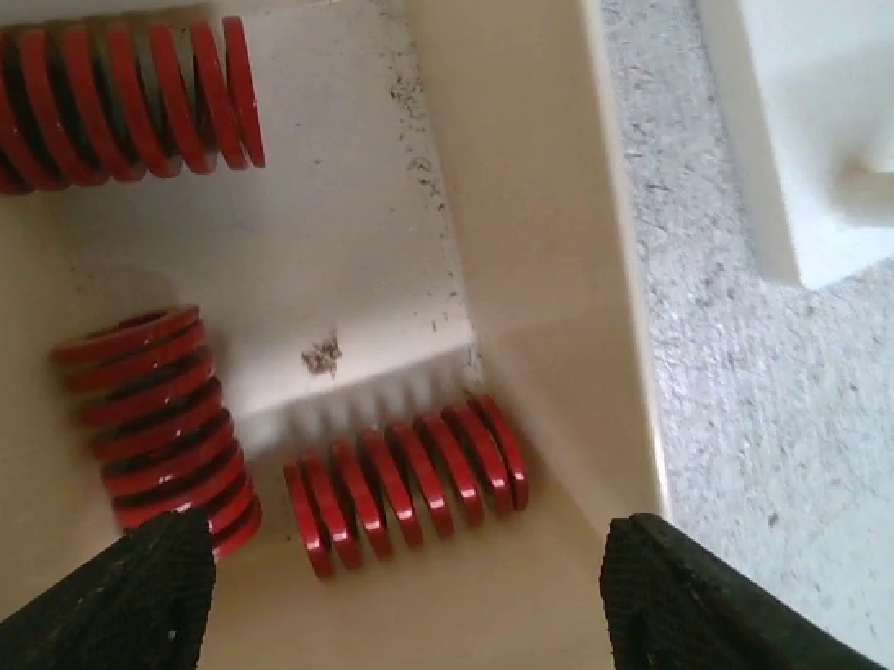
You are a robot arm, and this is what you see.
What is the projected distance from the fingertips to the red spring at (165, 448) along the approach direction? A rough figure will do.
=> 3cm.
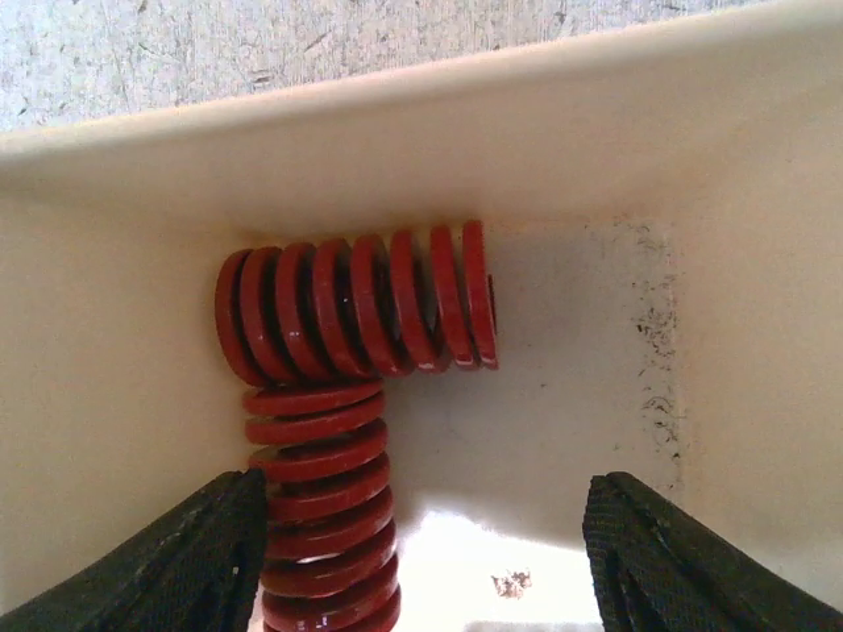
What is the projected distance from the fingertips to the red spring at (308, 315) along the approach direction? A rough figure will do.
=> 2cm.
